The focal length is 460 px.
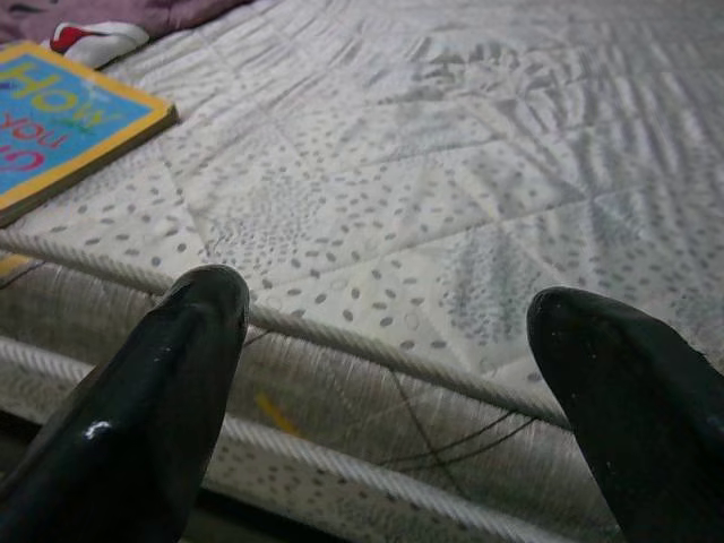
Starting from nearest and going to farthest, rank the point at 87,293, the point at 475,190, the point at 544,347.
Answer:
the point at 544,347 → the point at 87,293 → the point at 475,190

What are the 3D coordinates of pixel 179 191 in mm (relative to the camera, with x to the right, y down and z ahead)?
(-134, -58, 329)

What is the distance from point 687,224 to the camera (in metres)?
0.360

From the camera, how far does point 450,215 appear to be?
0.337 metres

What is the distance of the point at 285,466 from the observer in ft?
0.932

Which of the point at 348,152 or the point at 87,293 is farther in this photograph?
the point at 348,152

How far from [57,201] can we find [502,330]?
0.996 ft

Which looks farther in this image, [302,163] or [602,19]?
[602,19]

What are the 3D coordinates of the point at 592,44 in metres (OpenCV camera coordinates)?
(0.334, -0.335, 0.668)

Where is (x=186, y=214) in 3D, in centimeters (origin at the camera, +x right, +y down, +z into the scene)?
(-12.3, -3.9, 31.3)

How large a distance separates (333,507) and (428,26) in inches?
24.43

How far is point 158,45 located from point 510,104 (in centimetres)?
39.7

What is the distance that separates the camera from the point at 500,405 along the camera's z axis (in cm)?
23.4

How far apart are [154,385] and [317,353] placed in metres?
0.188

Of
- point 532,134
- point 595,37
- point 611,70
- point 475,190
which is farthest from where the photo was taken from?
point 595,37

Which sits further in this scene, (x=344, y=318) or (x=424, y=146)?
(x=424, y=146)

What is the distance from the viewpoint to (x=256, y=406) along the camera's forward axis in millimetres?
260

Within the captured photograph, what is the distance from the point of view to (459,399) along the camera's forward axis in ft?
0.772

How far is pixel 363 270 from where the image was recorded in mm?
288

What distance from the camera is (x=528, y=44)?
63.7cm

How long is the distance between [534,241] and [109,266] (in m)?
0.277

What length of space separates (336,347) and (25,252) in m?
0.197

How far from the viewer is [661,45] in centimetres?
70.7
